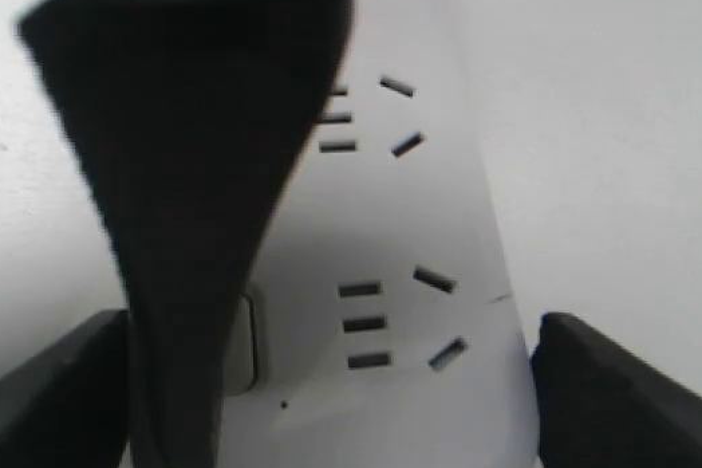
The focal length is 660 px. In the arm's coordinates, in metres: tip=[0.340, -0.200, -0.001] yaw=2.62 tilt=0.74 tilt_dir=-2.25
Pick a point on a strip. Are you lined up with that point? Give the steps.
Strip: at (442, 427)
Where the gripper would land if it went straight down: (340, 384)
Error right in the image: about 0.015 m
Error up in the image: about -0.008 m
Image right, in the arm's axes = (cos(yaw), sin(yaw)) = (cos(2.62), sin(2.62)) = (-0.867, 0.498)
Image up, in the arm's axes = (-sin(yaw), cos(yaw)) = (-0.498, -0.867)
Move = error right * image right + error up * image up = 0.015 * (-0.867, 0.498) + (-0.008) * (-0.498, -0.867) = (-0.009, 0.014) m
Goal = tip + move = (0.340, -0.200) + (-0.009, 0.014) = (0.331, -0.186) m
Length of the move = sqrt((-0.009)^2 + 0.014^2) = 0.017 m
Lined up (within 0.02 m)? 0.017 < 0.02, so yes
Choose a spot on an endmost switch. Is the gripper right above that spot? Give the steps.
Endmost switch: at (244, 343)
Where the gripper would land if it went straight down: (340, 384)
Error right in the image: about -0.018 m
Error up in the image: about 0.005 m
Image right, in the arm's axes = (cos(yaw), sin(yaw)) = (cos(2.62), sin(2.62)) = (-0.867, 0.498)
Image up, in the arm's axes = (-sin(yaw), cos(yaw)) = (-0.498, -0.867)
Move = error right * image right + error up * image up = -0.018 * (-0.867, 0.498) + 0.005 * (-0.498, -0.867) = (0.013, -0.013) m
Goal = tip + move = (0.340, -0.200) + (0.013, -0.013) = (0.353, -0.213) m
Length of the move = sqrt(0.013^2 + (-0.013)^2) = 0.018 m
Lined up (within 0.02 m)? 0.018 < 0.02, so yes
